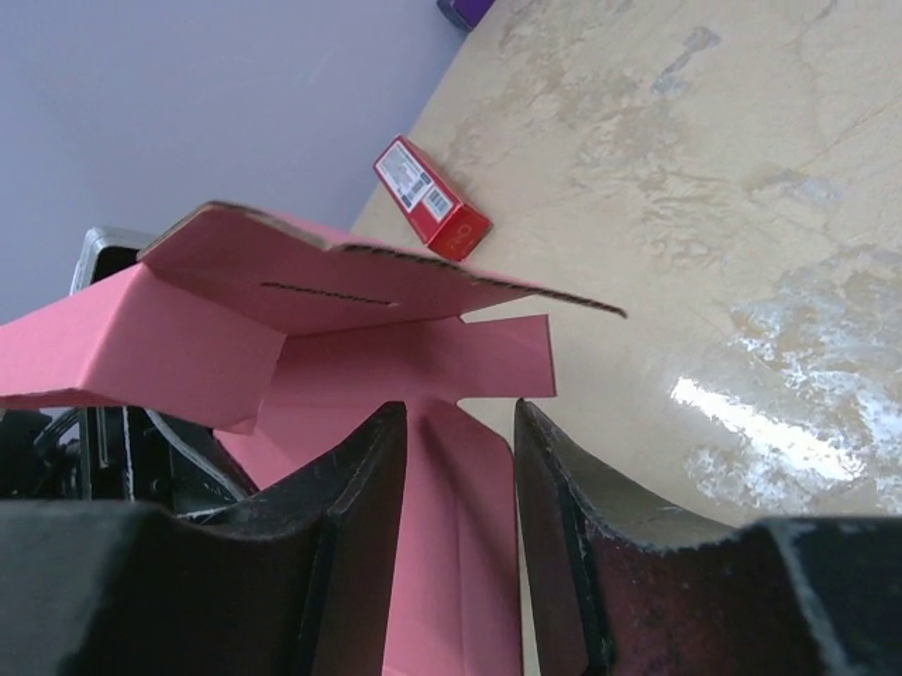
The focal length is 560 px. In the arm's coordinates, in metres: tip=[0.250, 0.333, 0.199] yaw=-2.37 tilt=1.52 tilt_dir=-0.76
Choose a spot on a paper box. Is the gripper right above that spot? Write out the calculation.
Paper box: at (261, 327)
Where the gripper would land: (456, 413)
Error right in the picture: about 0.007 m (as if seen from straight overhead; perspective puts the point's pixel left of the landing spot)
Error up in the picture: about -0.010 m (as if seen from straight overhead; perspective puts the point's pixel above the landing spot)
Picture right, in the arm's axes = (cos(yaw), sin(yaw)) = (cos(-2.37), sin(-2.37)) = (-0.717, -0.697)
Picture up, in the arm's axes = (-sin(yaw), cos(yaw)) = (0.697, -0.717)
Move = error right * picture right + error up * picture up = 0.007 * (-0.717, -0.697) + (-0.010) * (0.697, -0.717) = (-0.012, 0.002) m
Target = tip + move = (0.250, 0.333) + (-0.012, 0.002) = (0.238, 0.335) m
Distance to move = sqrt((-0.012)^2 + 0.002^2) = 0.012 m
Lined up (within 0.02 m)? 0.012 < 0.02, so yes
